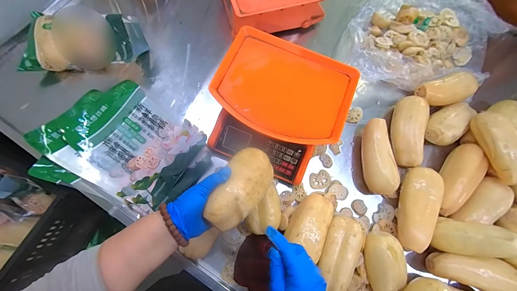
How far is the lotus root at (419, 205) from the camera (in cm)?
48.8
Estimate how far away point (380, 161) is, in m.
0.493
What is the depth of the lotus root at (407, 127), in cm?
53.9
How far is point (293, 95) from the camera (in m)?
0.454
